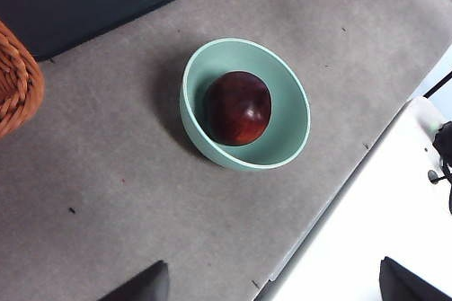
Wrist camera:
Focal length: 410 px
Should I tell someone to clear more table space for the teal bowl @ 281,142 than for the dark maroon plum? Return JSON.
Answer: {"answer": "yes"}
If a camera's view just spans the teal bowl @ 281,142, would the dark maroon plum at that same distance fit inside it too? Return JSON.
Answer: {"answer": "yes"}
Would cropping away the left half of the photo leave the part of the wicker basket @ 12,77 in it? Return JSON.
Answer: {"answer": "no"}
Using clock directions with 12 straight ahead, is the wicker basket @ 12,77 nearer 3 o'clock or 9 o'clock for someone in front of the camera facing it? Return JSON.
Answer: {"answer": "3 o'clock"}
